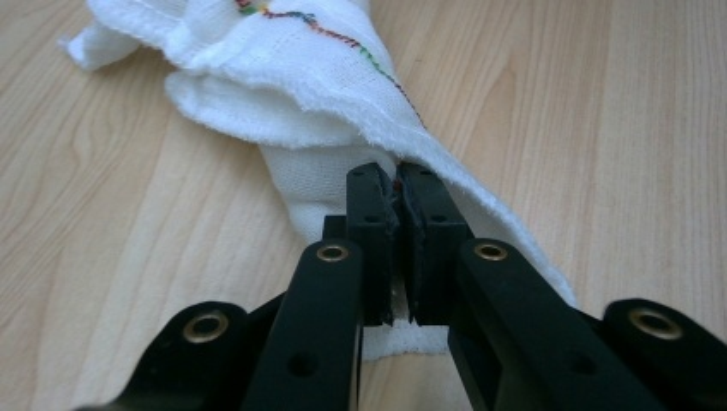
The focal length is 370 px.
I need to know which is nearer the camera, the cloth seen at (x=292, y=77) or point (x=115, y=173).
The cloth seen at (x=292, y=77).
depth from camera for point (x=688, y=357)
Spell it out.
Five centimetres.
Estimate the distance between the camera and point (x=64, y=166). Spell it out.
Fifteen centimetres.
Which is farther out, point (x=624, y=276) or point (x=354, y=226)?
Point (x=624, y=276).
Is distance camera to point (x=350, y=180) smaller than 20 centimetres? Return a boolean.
True
